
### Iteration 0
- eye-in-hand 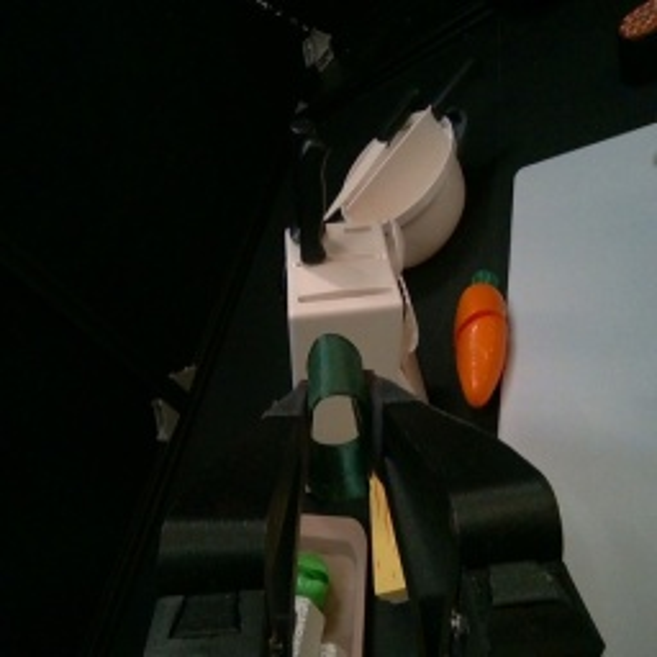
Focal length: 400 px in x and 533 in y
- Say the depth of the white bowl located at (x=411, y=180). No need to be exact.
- That's 35 centimeters.
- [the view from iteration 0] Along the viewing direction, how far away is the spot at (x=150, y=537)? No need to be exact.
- Around 45 centimeters.

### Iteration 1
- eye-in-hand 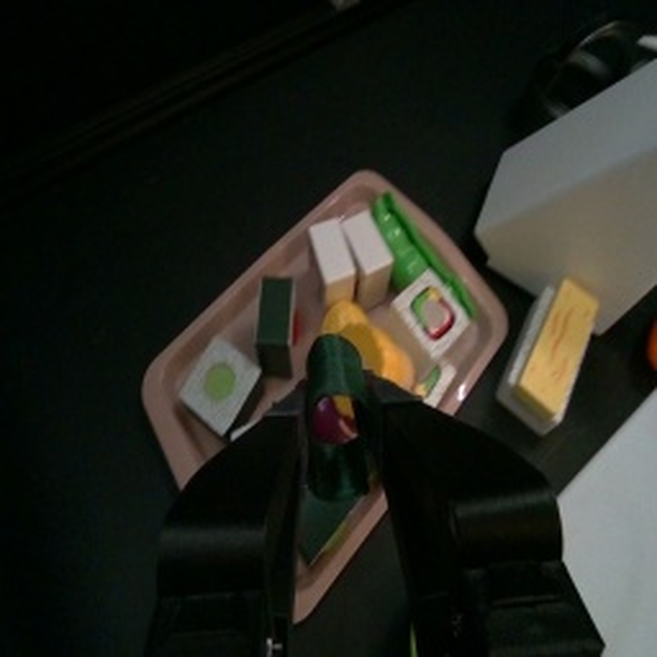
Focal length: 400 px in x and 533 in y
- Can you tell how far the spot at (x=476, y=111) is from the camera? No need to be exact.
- 38 centimeters from the camera.
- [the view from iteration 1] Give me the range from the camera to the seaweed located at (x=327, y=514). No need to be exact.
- The camera is 23 centimeters from the seaweed located at (x=327, y=514).
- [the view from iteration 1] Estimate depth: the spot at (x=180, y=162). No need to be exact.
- Roughly 36 centimeters from the viewpoint.
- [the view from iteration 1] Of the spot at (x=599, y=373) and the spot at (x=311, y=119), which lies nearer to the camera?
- The spot at (x=599, y=373).
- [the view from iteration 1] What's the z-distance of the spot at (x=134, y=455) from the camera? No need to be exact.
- That's 27 centimeters.
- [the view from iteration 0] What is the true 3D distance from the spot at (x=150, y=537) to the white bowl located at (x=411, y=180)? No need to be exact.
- ~40 centimeters
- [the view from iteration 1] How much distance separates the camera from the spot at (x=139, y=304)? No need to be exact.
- The spot at (x=139, y=304) sits about 31 centimeters away.
